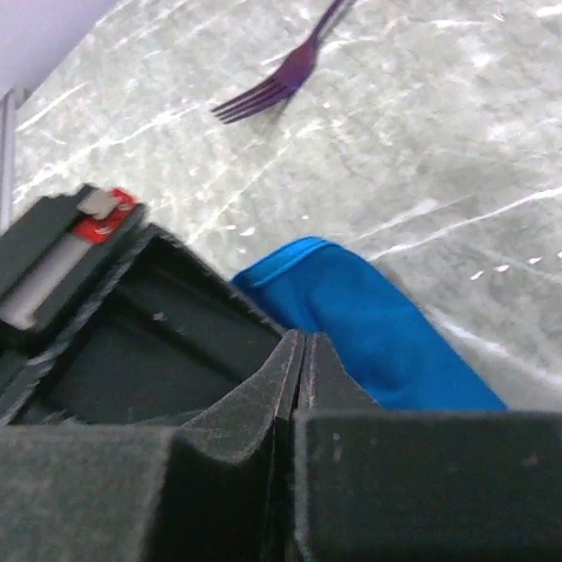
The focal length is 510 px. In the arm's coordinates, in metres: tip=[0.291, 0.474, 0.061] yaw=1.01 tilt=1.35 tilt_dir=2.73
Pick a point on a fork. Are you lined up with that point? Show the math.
Fork: at (276, 88)
Spot straight below the gripper: (382, 375)
Gap right in the image ≈ -0.048 m
Gap up in the image ≈ 0.156 m
Image right, in the arm's axes = (cos(yaw), sin(yaw)) = (cos(1.01), sin(1.01)) = (0.532, 0.847)
Image up, in the arm's axes = (-sin(yaw), cos(yaw)) = (-0.847, 0.532)
Move = gap right × image right + gap up × image up = -0.048 × (0.532, 0.847) + 0.156 × (-0.847, 0.532) = (-0.158, 0.042) m
New position = tip + move = (0.291, 0.474) + (-0.158, 0.042) = (0.133, 0.516) m
Length of the move = √((-0.158)² + 0.042²) = 0.163 m
Lined up (within 0.02 m)? 0.163 ≥ 0.02, so no
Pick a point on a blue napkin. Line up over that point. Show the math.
Blue napkin: at (314, 283)
Spot straight below the gripper: (382, 375)
Gap right in the image ≈ -0.007 m
Gap up in the image ≈ 0.025 m
Image right, in the arm's axes = (cos(yaw), sin(yaw)) = (cos(1.01), sin(1.01)) = (0.532, 0.847)
Image up, in the arm's axes = (-sin(yaw), cos(yaw)) = (-0.847, 0.532)
Move = gap right × image right + gap up × image up = -0.007 × (0.532, 0.847) + 0.025 × (-0.847, 0.532) = (-0.025, 0.007) m
New position = tip + move = (0.291, 0.474) + (-0.025, 0.007) = (0.266, 0.481) m
Length of the move = √((-0.025)² + 0.007²) = 0.026 m
Already lined up (within 0.02 m)? 0.026 ≥ 0.02, so no
